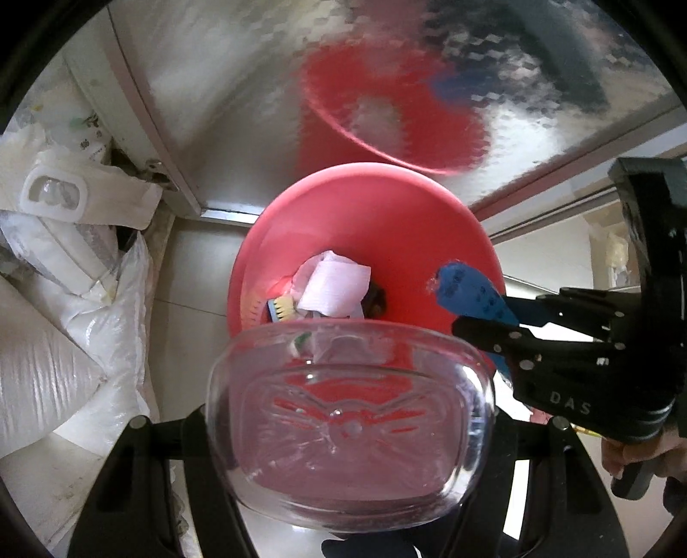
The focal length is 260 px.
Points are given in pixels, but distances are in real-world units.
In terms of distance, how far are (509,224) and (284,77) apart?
0.248 m

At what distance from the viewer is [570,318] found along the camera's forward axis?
9.3 centimetres

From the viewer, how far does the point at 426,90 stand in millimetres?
104

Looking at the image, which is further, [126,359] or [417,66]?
[126,359]

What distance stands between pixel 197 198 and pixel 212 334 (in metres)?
0.166

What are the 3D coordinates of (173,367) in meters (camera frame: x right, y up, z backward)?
(-0.226, -0.104, -0.280)

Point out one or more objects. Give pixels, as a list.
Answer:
- clear bottle (348, 412)

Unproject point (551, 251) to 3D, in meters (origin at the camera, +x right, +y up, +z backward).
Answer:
(0.264, 0.046, -0.263)

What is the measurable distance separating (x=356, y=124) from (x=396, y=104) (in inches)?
1.24

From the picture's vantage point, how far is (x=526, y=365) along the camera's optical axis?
0.072 meters

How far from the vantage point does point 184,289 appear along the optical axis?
0.297 m

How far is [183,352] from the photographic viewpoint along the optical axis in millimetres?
287

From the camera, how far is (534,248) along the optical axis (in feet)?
0.883

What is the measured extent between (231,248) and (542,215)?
0.362 meters

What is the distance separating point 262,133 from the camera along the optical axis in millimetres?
148

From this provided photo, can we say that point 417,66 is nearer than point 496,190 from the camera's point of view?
Yes

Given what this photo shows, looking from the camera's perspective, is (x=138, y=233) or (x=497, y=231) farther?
(x=497, y=231)

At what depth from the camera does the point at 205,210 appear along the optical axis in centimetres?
27.7
